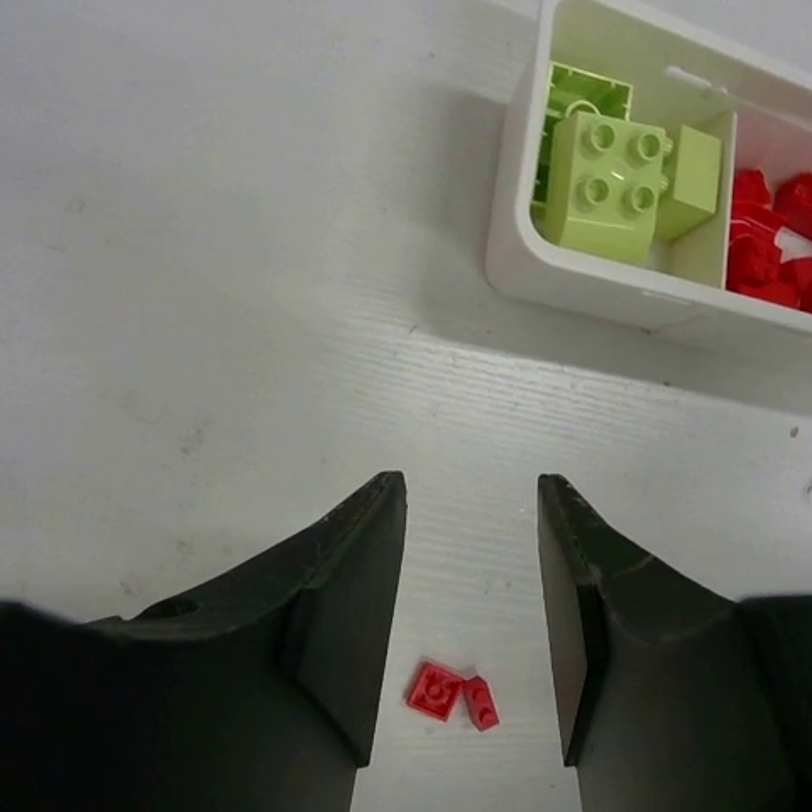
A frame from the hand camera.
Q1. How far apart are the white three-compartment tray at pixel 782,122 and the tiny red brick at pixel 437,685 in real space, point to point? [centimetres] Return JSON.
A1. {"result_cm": 25.0}

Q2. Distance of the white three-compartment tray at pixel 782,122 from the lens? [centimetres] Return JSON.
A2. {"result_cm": 25.8}

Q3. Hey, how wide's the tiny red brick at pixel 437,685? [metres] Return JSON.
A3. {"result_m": 0.017}

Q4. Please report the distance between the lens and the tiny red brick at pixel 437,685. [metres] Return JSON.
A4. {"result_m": 0.231}

